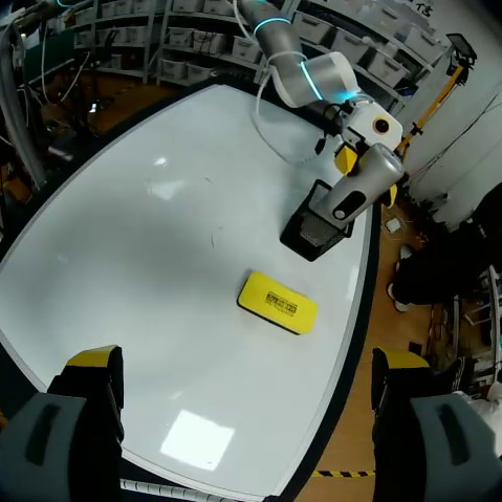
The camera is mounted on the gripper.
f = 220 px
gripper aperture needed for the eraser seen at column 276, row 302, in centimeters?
5.4 centimeters

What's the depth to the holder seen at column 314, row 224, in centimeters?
29.6 centimeters

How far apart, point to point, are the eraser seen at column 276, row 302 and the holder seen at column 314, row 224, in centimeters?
12.0 centimeters

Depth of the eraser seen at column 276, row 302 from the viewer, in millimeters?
293 millimeters

